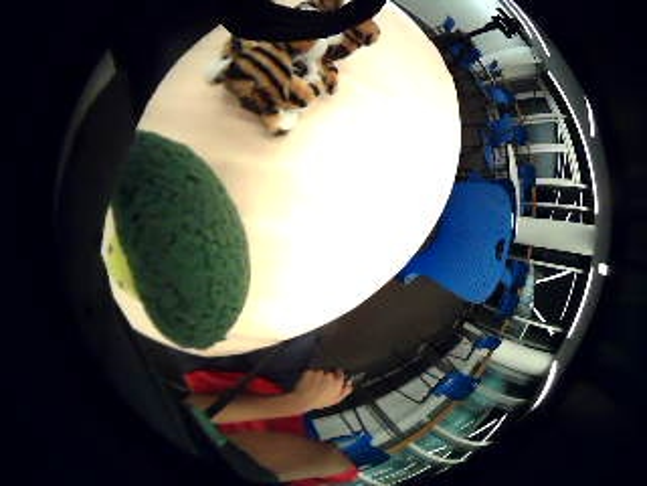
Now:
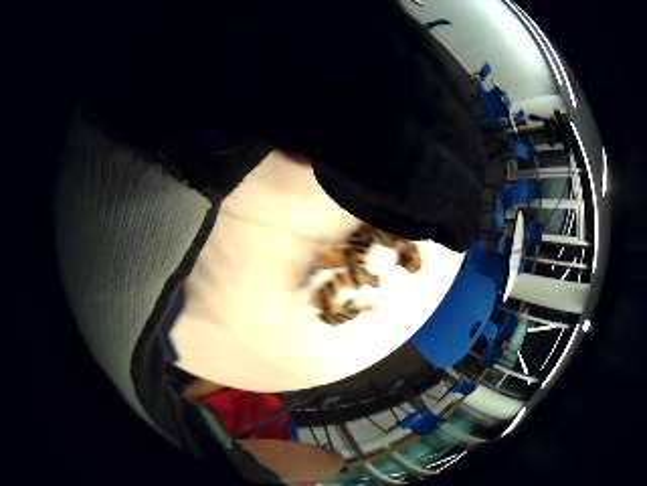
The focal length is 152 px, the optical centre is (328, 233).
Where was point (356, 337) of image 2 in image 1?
[344, 195]
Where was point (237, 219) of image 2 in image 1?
[184, 71]
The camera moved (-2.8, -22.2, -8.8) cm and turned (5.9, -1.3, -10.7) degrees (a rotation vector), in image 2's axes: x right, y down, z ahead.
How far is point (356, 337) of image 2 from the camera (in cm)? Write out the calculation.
Same point in image 1: (344, 195)
Lens distortion: too large to triangulate
Estimated depth ≈ 25.8 cm
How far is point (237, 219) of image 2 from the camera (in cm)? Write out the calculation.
Same point in image 1: (184, 71)
Lens distortion: too large to triangulate
Estimated depth ≈ 18.3 cm
